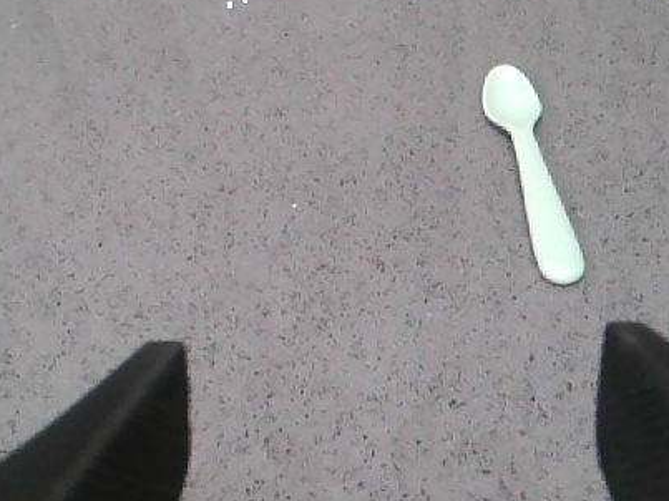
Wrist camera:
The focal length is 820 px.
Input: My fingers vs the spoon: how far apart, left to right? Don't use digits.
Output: Right: eight centimetres
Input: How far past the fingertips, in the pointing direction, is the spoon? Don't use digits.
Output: Thirty-six centimetres
